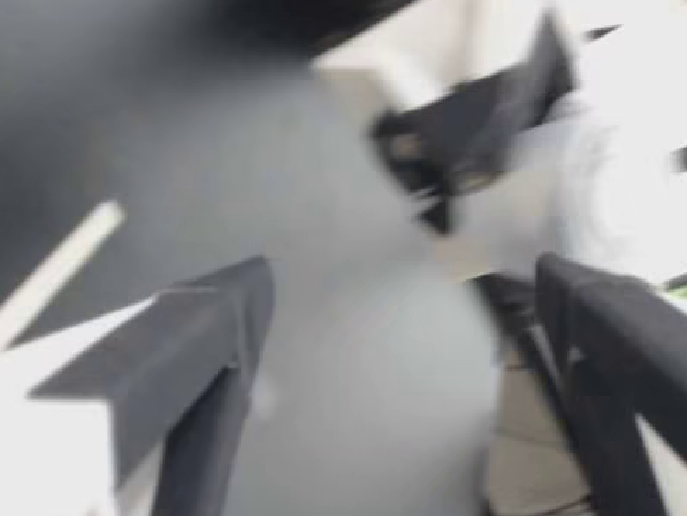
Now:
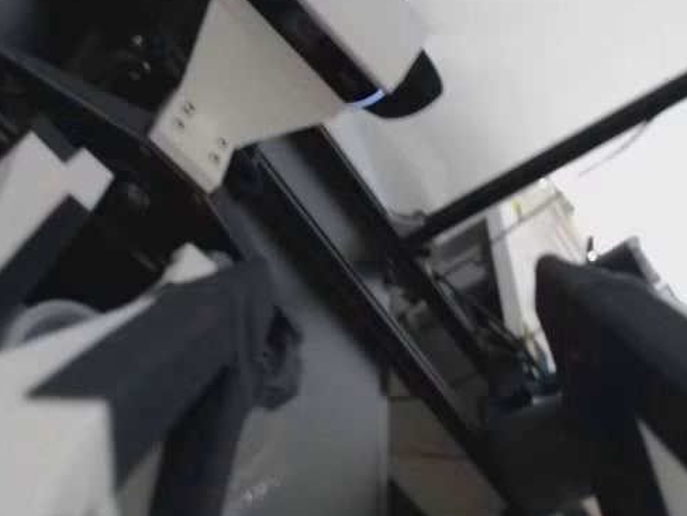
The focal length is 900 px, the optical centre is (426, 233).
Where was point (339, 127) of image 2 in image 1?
hidden
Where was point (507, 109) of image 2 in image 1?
[657, 99]
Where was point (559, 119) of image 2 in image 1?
out of view
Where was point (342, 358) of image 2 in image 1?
[463, 316]
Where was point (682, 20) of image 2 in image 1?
out of view
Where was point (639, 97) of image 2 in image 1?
out of view
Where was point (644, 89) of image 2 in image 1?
out of view
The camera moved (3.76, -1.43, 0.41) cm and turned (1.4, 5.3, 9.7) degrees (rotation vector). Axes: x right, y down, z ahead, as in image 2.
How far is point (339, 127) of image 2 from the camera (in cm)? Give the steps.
Match in image 1: hidden, so can't triangulate
Estimated depth: about 84.0 cm
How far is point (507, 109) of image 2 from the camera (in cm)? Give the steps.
Match in image 1: (657, 99)
Lens distortion: small
With the camera's turn undone = (657, 99) rotated by (-1.4, -5.3, -9.7) degrees = (546, 94)
Parallax in x = 546 - 507 = 39 px
Pixels from centre = 546 - 426 = 120 px
Depth = (focal length * move right - pixels from centre * move ahead) / parallax = (900 * 3.76 - 120 * 0.41) / 39 = (3384 - 49.2) / 39 = 3334.8 / 39 = 85.5 cm
